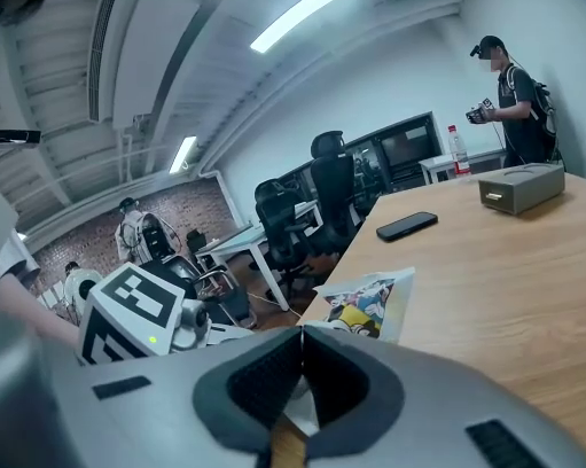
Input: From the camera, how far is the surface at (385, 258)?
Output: 0.31 m
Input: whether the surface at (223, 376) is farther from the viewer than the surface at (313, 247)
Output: Nope
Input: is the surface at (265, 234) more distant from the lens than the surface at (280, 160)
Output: Nope
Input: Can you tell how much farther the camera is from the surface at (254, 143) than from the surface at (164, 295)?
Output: 3.39 m
